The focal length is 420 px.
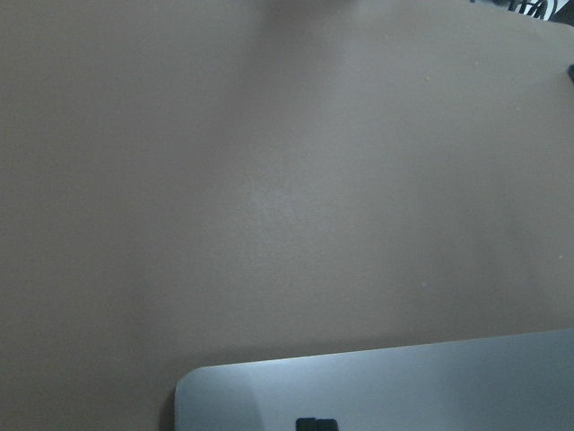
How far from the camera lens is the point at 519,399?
23.7cm

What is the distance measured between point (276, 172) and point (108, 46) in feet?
0.419

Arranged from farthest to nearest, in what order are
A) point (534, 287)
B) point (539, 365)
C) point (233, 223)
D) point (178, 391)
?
point (534, 287) > point (539, 365) > point (233, 223) > point (178, 391)

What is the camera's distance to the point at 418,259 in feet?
0.869

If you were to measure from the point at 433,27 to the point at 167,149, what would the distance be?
29.1 cm

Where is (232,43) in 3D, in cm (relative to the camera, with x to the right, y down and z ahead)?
(-3.8, -12.1, 29.0)

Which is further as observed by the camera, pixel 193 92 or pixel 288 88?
pixel 288 88

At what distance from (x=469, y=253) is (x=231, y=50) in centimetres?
21.3

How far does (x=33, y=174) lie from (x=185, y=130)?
0.270 feet

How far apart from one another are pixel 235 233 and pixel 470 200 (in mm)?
181

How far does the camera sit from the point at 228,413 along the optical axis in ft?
0.600

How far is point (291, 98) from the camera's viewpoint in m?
0.286

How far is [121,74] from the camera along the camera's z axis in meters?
0.247

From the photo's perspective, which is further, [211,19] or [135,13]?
[211,19]

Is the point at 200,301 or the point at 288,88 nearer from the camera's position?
the point at 200,301

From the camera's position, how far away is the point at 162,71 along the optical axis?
25.9 centimetres

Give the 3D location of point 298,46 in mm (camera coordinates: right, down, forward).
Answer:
(8, -128, 312)

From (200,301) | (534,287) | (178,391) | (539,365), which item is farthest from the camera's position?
(534,287)

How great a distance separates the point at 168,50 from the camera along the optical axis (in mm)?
267

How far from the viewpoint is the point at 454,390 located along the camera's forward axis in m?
0.225

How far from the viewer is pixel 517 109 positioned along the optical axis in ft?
1.245

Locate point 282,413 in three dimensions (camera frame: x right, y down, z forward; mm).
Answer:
(-2, 90, 190)

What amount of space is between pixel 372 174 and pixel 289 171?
0.061m
